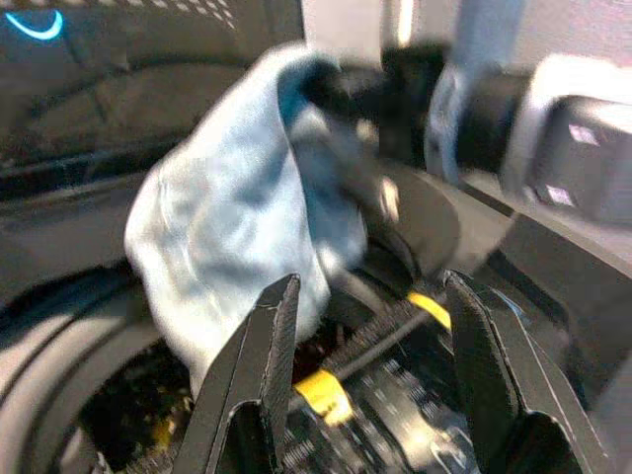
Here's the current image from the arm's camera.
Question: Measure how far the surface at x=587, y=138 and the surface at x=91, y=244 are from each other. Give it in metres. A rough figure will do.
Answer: 0.37m

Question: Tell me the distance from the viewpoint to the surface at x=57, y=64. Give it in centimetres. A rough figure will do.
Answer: 33cm

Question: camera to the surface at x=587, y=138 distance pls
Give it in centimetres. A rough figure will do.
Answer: 14cm

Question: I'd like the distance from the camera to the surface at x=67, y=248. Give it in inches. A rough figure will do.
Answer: 14in

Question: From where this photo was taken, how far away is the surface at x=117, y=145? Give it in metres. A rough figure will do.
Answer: 0.36m

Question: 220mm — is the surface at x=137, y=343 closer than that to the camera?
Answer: no

